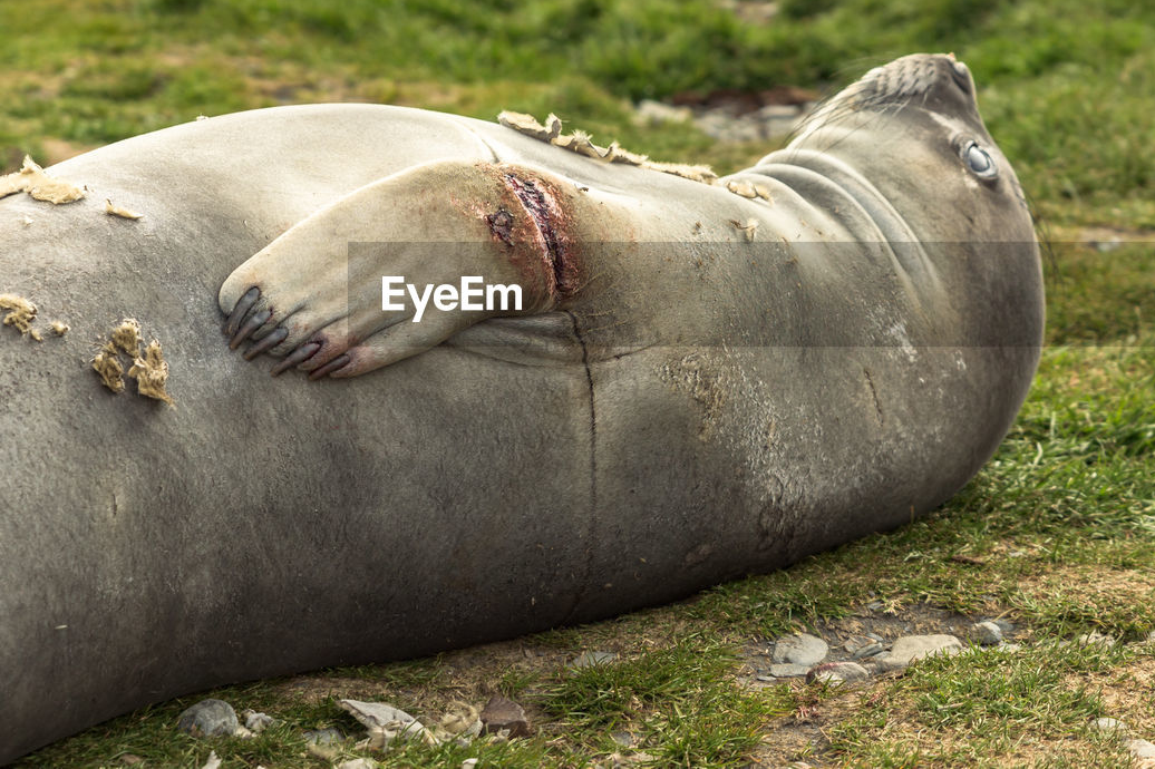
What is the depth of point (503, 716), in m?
2.50
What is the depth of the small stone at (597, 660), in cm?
275.4
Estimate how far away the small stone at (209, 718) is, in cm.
239.3
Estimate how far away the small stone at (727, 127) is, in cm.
700.8
